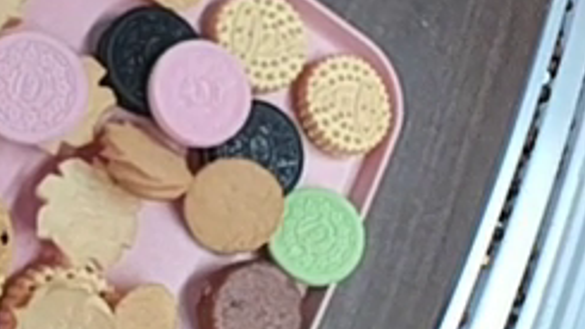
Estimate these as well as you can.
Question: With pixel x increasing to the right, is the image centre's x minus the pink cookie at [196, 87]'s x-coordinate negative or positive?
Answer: Positive.

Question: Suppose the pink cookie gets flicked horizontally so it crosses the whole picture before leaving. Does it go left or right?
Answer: Right.

